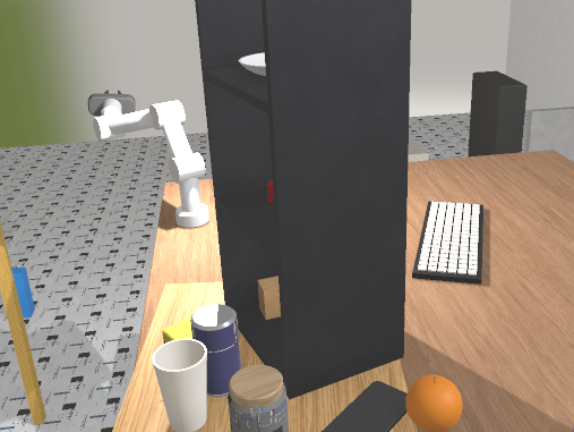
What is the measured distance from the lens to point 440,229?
1405 mm

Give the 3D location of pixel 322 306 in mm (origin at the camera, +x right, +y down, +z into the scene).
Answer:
(50, 128, 921)

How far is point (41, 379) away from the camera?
254.0 cm

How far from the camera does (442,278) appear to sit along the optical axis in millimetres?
1235

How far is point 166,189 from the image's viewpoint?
1750mm

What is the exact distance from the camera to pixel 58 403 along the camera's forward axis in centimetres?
240.8

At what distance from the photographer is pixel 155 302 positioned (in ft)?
4.024

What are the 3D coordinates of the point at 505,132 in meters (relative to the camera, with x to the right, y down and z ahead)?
(0.652, -0.250, 1.906)

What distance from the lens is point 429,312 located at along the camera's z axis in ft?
3.752

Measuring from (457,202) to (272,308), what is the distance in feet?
2.180

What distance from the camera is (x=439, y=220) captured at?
56.98 inches

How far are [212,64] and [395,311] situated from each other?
469 millimetres

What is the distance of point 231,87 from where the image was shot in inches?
35.31

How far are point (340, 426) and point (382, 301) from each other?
19.0cm

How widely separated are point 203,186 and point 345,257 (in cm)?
91.6

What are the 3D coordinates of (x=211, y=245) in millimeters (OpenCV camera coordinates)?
(-165, 64, 1431)
